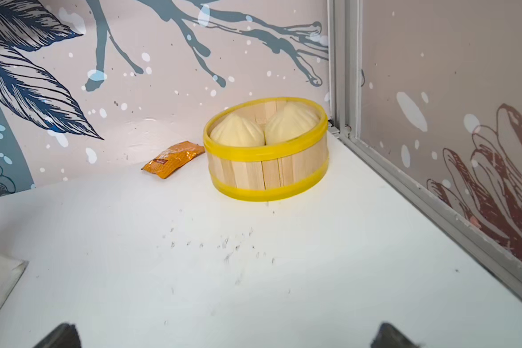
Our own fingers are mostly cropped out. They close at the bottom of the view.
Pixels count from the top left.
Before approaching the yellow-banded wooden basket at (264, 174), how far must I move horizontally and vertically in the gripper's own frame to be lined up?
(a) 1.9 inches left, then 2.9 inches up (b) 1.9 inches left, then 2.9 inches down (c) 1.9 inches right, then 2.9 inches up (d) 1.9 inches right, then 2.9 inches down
(d) 1.9 inches right, then 2.9 inches down
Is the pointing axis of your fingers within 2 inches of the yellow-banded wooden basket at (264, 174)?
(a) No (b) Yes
(a) No
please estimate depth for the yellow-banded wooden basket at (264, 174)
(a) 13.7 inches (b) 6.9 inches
(a) 13.7 inches
